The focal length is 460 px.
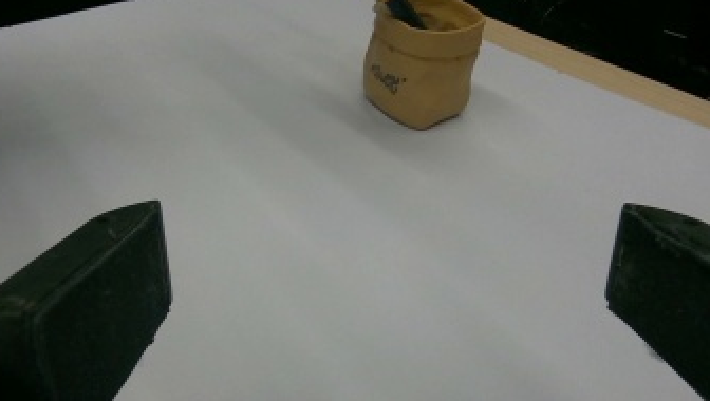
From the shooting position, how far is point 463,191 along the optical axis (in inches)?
11.53

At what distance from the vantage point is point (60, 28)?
45.6 centimetres

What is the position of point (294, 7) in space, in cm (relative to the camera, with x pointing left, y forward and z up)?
(6.9, 51.8, 22.2)

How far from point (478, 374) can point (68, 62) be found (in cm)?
42.4

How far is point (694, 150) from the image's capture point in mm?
332

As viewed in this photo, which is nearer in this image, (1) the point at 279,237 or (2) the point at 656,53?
(1) the point at 279,237

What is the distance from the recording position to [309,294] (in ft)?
0.761

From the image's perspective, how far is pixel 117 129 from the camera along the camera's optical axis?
332 mm

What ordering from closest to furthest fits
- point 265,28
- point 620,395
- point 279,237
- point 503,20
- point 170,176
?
point 620,395 → point 279,237 → point 170,176 → point 265,28 → point 503,20

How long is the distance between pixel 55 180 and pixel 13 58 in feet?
0.677

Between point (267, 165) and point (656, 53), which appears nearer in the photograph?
point (267, 165)

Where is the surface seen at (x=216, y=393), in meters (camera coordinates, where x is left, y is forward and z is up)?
(0.059, 0.194, -0.082)

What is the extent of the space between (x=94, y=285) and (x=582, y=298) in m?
0.232

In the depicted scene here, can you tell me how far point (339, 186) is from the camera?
0.293m

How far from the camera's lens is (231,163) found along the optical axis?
1.005 feet

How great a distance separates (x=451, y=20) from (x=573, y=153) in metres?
0.131

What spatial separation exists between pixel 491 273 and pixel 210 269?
14.9 cm

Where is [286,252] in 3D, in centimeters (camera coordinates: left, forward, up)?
(3.8, 25.2, -2.8)

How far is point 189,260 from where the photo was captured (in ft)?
0.805

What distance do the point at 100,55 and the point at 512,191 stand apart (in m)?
0.381

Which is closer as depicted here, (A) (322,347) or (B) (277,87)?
(A) (322,347)

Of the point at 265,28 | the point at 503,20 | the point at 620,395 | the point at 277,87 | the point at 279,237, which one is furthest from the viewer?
the point at 503,20

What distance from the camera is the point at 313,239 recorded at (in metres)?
0.259
